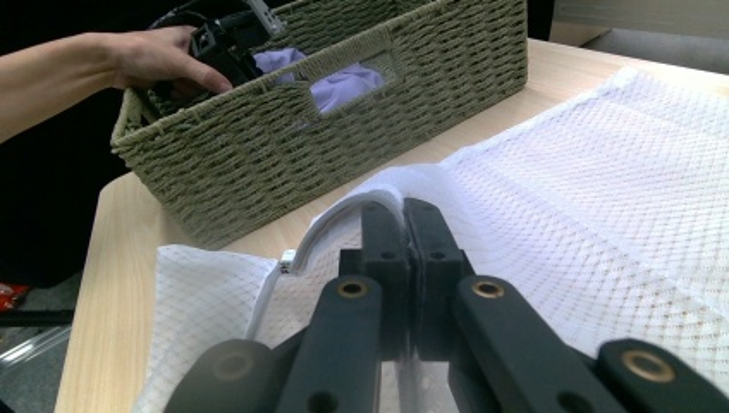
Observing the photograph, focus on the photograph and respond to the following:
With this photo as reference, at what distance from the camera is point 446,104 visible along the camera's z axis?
0.364 metres

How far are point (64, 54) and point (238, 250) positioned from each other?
0.248 meters

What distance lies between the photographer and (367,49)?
0.310m

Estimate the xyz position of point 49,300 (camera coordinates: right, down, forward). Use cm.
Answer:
(-121.5, 36.4, 143.0)

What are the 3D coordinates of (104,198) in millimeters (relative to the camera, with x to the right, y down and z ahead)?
(-336, -9, 480)

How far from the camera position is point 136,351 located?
0.899 ft

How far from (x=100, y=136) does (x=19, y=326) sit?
2.615 feet

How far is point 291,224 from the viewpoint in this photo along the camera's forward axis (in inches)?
13.24

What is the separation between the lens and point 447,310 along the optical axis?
0.259 ft

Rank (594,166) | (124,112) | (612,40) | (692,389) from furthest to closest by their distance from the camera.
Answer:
1. (612,40)
2. (124,112)
3. (594,166)
4. (692,389)

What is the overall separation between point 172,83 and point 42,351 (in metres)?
1.417

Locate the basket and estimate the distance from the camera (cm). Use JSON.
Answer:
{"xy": [344, 147], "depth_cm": 34.3}

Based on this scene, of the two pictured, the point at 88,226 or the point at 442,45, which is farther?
the point at 88,226

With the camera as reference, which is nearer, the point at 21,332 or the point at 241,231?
the point at 241,231

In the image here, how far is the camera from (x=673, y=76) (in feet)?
1.118

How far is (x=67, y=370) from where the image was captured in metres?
0.279

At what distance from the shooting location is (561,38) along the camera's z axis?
159.9cm

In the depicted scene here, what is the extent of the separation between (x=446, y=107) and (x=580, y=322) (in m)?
0.233
